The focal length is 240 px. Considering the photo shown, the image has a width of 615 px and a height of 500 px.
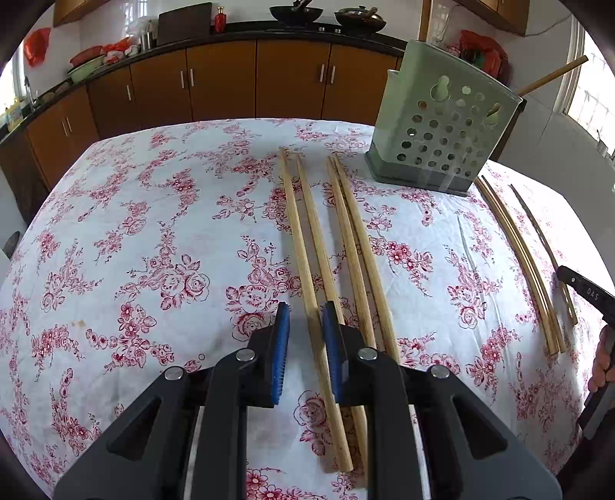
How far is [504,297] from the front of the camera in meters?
0.150

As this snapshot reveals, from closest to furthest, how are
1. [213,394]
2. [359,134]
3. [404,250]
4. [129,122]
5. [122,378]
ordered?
[213,394] → [122,378] → [404,250] → [359,134] → [129,122]

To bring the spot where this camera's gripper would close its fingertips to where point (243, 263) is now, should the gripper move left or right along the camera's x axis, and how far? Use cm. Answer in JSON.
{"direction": "left", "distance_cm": 4.0}

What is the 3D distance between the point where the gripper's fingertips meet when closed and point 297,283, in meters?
0.021

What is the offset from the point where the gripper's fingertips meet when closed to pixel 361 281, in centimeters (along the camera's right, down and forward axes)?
(3.4, -1.5, 1.4)

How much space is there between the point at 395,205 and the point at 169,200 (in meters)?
0.201

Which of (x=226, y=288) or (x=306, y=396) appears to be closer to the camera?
(x=306, y=396)

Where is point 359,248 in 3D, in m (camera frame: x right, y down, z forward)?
(0.037, -0.001, 0.166)

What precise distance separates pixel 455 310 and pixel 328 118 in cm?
137.4

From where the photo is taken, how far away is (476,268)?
6.53 inches

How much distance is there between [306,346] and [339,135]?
0.251 metres

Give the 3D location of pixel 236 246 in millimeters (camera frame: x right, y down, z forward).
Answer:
(-48, -2, 156)

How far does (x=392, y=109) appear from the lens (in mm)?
175

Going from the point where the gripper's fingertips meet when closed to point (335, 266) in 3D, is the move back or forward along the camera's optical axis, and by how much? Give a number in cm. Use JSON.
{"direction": "forward", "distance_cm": 2.4}

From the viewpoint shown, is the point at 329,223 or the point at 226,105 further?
the point at 226,105

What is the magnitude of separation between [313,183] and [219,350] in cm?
15.6

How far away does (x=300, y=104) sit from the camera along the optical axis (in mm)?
1160

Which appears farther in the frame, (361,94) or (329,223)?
(361,94)

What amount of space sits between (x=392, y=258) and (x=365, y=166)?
0.121 metres

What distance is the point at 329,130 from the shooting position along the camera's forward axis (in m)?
0.276

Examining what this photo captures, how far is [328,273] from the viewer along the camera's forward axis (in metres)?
0.149

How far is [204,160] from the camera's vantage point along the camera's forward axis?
215 millimetres

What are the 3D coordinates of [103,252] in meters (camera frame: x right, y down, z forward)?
(-0.161, 0.002, 0.137)

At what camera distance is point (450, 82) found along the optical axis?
129mm

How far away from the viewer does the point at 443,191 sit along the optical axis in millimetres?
229

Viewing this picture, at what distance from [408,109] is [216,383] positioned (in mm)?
217

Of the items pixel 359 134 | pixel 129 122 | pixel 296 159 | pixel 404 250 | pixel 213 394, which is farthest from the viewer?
pixel 129 122
